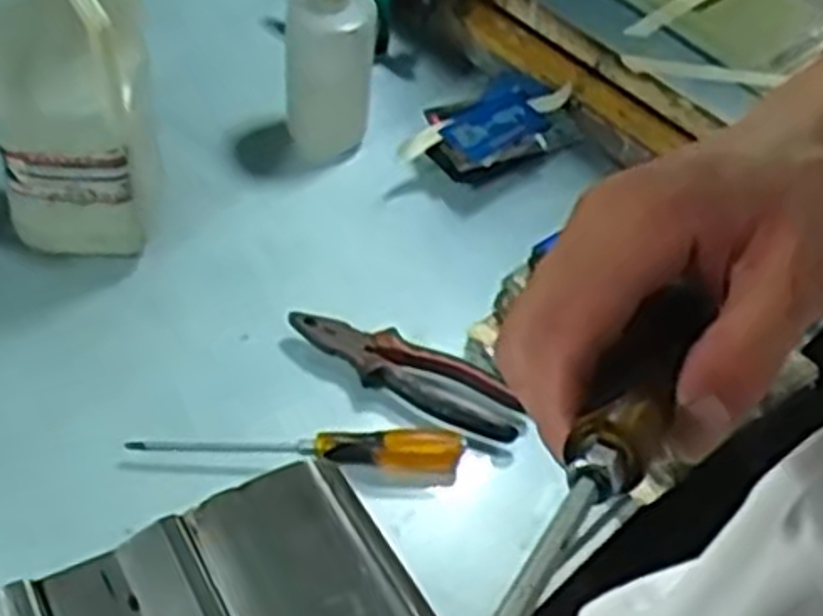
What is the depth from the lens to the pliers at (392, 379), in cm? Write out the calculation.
Edges: (288, 319), (519, 436)
True size parallel to the image plane ≈ 19.8 cm
Apparent size = sqrt((519 - 288)^2 + (436 - 319)^2) = 259 px
Focal length ≈ 1090 px
Distance from the camera = focal length * true size / apparent size = 1090 * 19.8 / 259 = 83.3 cm
